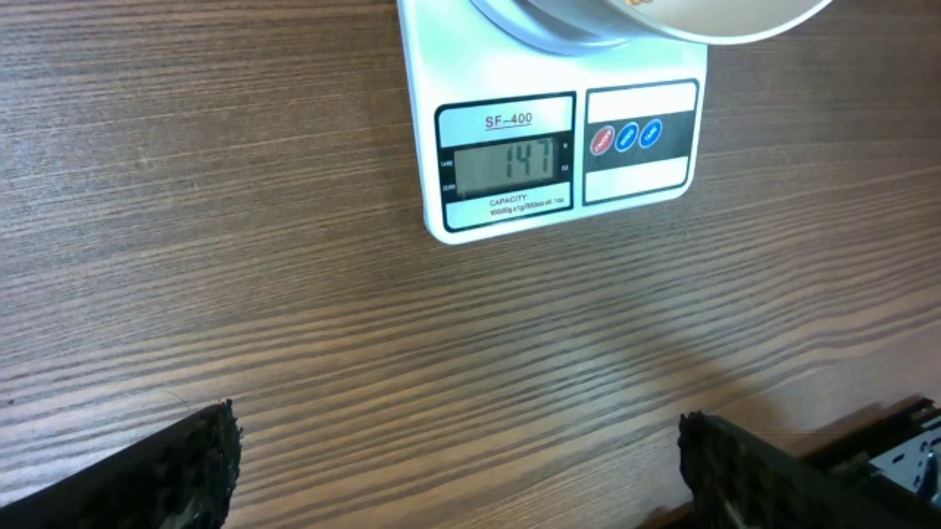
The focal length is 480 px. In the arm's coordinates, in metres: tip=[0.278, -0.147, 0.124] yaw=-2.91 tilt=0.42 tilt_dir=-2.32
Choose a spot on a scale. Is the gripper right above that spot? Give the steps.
Scale: pixel (556, 109)
Going straight down, the gripper lands at: (366, 275)
Gap right in the image ≈ 0.083 m
Gap up in the image ≈ 0.075 m
Image right, in the arm's axes = (cos(yaw), sin(yaw)) = (cos(-2.91), sin(-2.91)) = (-0.973, -0.230)
Image up, in the arm's axes = (-sin(yaw), cos(yaw)) = (0.230, -0.973)
Move = gap right · image right + gap up · image up = 0.083 · (-0.973, -0.230) + 0.075 · (0.230, -0.973) = (-0.064, -0.092) m
Target = tip + move = (0.278, -0.147) + (-0.064, -0.092) = (0.214, -0.239) m
Distance to move = √((-0.064)² + (-0.092)²) = 0.112 m
Lined up (within 0.02 m)? 0.112 ≥ 0.02, so no
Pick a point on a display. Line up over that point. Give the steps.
Display: pixel (507, 163)
Going straight down, the gripper lands at: (366, 275)
Gap right in the image ≈ 0.061 m
Gap up in the image ≈ 0.050 m
Image right, in the arm's axes = (cos(yaw), sin(yaw)) = (cos(-2.91), sin(-2.91)) = (-0.973, -0.230)
Image up, in the arm's axes = (-sin(yaw), cos(yaw)) = (0.230, -0.973)
Move = gap right · image right + gap up · image up = 0.061 · (-0.973, -0.230) + 0.050 · (0.230, -0.973) = (-0.048, -0.063) m
Target = tip + move = (0.278, -0.147) + (-0.048, -0.063) = (0.230, -0.210) m
Distance to move = √((-0.048)² + (-0.063)²) = 0.079 m
Lined up already (within 0.02 m)? 0.079 ≥ 0.02, so no
